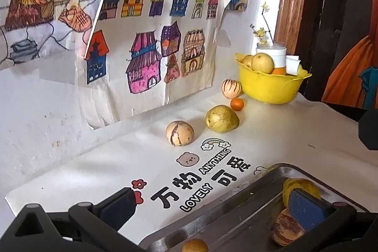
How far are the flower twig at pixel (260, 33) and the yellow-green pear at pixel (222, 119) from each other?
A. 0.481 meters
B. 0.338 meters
B.
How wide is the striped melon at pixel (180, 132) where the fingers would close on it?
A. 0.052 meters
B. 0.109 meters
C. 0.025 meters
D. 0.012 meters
A.
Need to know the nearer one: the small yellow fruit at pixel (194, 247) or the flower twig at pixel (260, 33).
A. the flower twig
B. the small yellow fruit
B.
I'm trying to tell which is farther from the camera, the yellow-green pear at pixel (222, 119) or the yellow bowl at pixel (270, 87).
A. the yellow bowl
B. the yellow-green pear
A.
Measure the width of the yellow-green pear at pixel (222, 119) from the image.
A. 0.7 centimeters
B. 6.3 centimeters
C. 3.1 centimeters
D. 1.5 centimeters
B.
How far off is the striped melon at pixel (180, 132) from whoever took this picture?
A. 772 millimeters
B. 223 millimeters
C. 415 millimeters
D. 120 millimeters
C.
